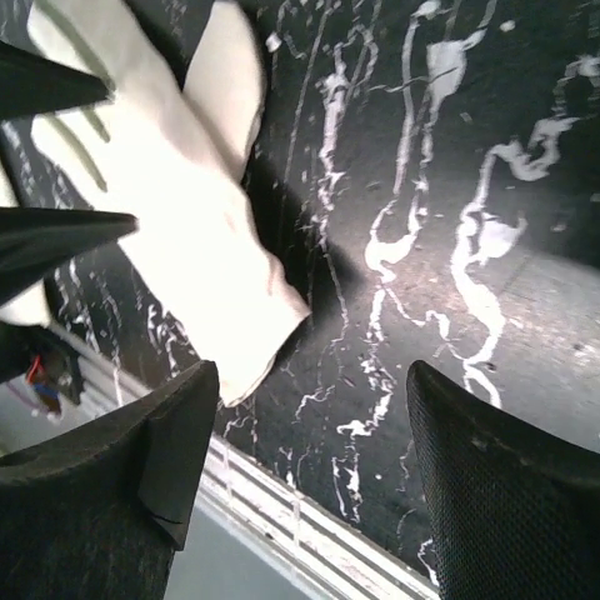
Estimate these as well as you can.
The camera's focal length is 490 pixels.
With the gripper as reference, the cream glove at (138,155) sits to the left.
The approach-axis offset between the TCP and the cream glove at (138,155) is 157 mm.
